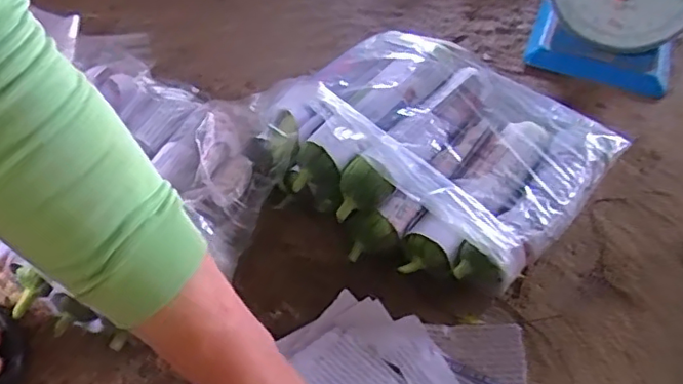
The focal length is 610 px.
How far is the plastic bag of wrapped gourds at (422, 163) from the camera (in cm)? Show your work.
Edges: (284, 88), (558, 238)
Real size ≈ 33.9 cm
Size in the image = √((558 − 284)² + (238 − 88)²) = 312 px
Depth = focal length × real size ÷ size in the image = 610 × 33.9 ÷ 312 = 66.3 cm
